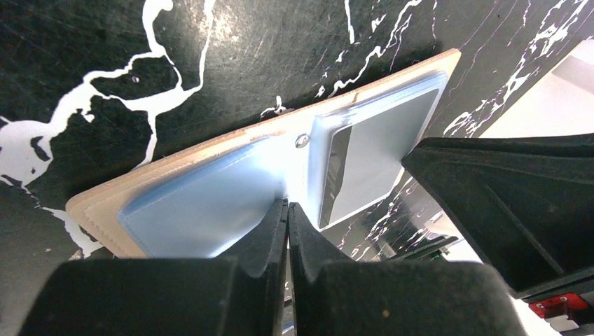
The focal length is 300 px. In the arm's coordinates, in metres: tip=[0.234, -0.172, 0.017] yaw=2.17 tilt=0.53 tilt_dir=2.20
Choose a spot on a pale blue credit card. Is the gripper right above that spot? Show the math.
Pale blue credit card: pixel (203, 206)
Where the gripper would land: (282, 200)
Gap right in the image ≈ -0.037 m
Gap up in the image ≈ 0.033 m
Image right, in the arm's axes = (cos(yaw), sin(yaw)) = (cos(2.17), sin(2.17)) = (-0.564, 0.826)
Image up, in the arm's axes = (-sin(yaw), cos(yaw)) = (-0.826, -0.564)
Move = gap right · image right + gap up · image up = -0.037 · (-0.564, 0.826) + 0.033 · (-0.826, -0.564) = (-0.006, -0.049) m
Goal = tip + move = (0.234, -0.172) + (-0.006, -0.049) = (0.228, -0.221) m
Distance to move = √((-0.006)² + (-0.049)²) = 0.049 m
Lined up (within 0.02 m)? 0.049 ≥ 0.02, so no
